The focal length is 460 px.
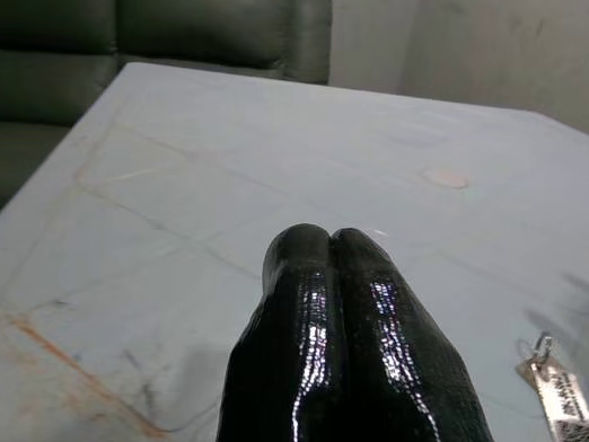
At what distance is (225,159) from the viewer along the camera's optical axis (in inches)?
16.88

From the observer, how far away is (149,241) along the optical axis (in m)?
0.291

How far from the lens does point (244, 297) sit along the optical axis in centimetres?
25.7

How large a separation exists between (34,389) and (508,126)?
75.3 centimetres

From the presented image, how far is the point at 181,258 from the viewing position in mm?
280

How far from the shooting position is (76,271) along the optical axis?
10.03 inches

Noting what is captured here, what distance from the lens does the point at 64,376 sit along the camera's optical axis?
7.65 inches

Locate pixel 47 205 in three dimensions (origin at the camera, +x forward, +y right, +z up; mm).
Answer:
(312, -170, 11)

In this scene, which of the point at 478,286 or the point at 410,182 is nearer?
the point at 478,286

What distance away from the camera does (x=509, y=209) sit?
1.386 ft

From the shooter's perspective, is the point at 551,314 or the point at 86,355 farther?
the point at 551,314

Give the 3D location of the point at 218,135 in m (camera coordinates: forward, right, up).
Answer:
(0.487, -0.081, 0.091)

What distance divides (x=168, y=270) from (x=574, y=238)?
336 mm

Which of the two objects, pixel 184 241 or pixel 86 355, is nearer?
pixel 86 355

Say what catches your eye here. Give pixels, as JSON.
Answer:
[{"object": "grey-green leather sofa", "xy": [63, 21]}]

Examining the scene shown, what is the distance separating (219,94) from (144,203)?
0.401m

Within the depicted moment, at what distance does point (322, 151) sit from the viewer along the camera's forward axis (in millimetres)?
486

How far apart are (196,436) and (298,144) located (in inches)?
14.28
